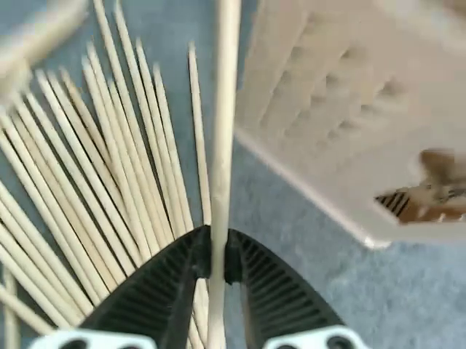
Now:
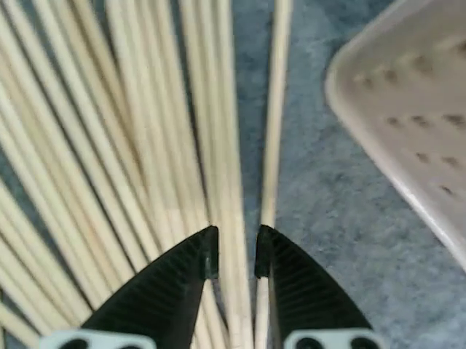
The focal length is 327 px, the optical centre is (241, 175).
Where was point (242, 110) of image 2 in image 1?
[181, 145]
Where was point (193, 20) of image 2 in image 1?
[145, 99]
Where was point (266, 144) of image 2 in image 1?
[199, 163]
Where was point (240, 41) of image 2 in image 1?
[175, 107]
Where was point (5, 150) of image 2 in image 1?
[24, 187]
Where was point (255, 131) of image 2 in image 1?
[191, 157]
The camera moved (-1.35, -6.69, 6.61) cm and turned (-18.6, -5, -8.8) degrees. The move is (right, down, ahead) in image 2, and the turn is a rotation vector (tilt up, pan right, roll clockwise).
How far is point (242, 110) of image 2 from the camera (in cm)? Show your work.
Same point in image 1: (181, 145)
Lens distortion: small
Corrected for the turn = (181, 145) rotated by (18.6, 5, 8.8) degrees = (220, 24)
Parallax in y = 24 − 110 = -86 px
Pixels from centre = 24 − 175 = -151 px
Depth = (focal length × move down − pixels from centre × move ahead) / parallax = (327 × (-6.69) − (-151) × 6.61) / (-86) = (-2187.63 − (-998.11)) / (-86) = -1189.52 / (-86) = 13.8 cm
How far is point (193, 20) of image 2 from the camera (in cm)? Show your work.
Same point in image 1: (145, 99)
Lens distortion: small
Corrected for the turn = (145, 99) rotated by (18.6, 5, 8.8) degrees = (187, -38)
Parallax in y = -38 − 20 = -58 px
Pixels from centre = -38 − 175 = -213 px
Depth = (focal length × move down − pixels from centre × move ahead) / parallax = (327 × (-6.69) − (-213) × 6.61) / (-58) = (-2187.63 − (-1407.93)) / (-58) = -779.7 / (-58) = 13.4 cm
